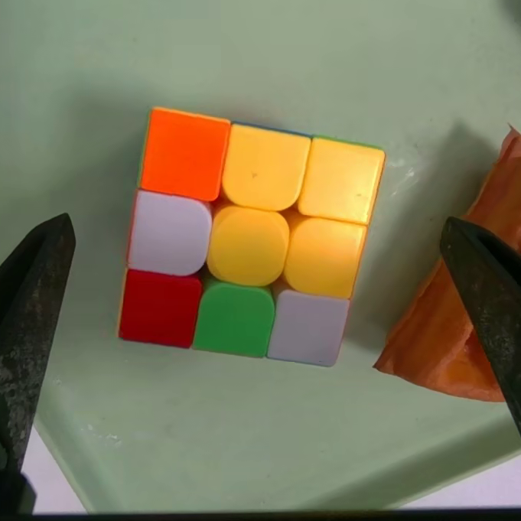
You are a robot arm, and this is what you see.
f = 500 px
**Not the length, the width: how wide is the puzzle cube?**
2.2 inches.

